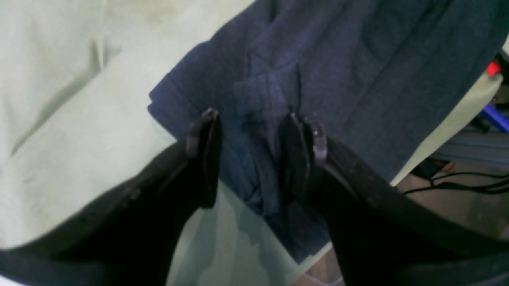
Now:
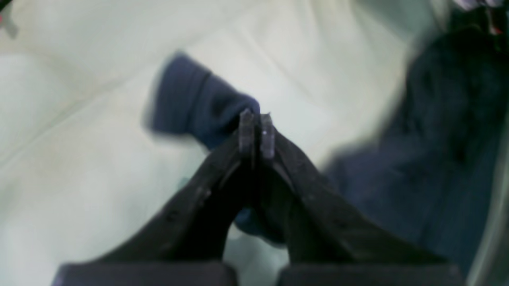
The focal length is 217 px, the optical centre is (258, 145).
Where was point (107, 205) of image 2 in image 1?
out of view
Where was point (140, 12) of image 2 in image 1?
out of view
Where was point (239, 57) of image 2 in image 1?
out of view
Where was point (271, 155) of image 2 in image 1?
on the gripper
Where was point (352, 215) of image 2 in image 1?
on the gripper
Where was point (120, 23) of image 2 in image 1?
out of view
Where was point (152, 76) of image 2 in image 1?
out of view
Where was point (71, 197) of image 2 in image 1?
out of view
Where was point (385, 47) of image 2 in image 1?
out of view
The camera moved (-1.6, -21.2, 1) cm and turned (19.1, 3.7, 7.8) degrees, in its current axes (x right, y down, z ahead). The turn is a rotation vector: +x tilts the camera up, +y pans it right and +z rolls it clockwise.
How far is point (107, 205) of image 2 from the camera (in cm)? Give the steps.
Same point in image 1: out of view, so can't triangulate
Estimated depth ≈ 19.4 cm
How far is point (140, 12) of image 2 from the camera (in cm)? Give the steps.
Same point in image 1: out of view, so can't triangulate
Estimated depth ≈ 24.9 cm
